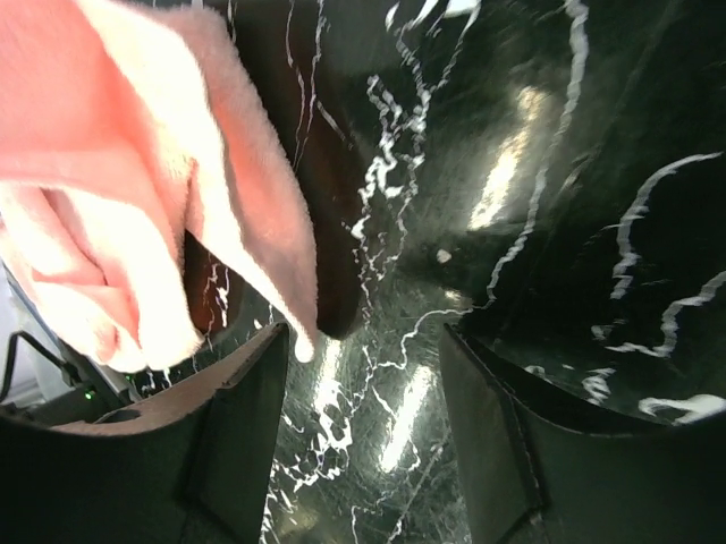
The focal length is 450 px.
hmm, the pink towel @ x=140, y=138... left of my hand or right?
1: right 2: left
Answer: 2
